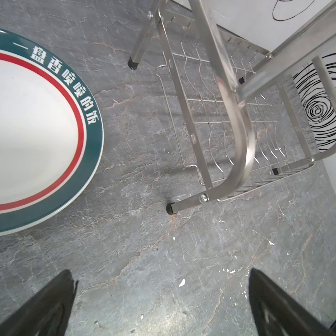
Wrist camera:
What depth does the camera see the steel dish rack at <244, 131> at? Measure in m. Estimated at 0.157m.
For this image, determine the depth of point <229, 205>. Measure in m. 0.343m from the camera.
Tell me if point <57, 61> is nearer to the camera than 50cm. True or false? True.
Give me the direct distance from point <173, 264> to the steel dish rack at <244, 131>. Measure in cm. Straight line: 18.7cm.
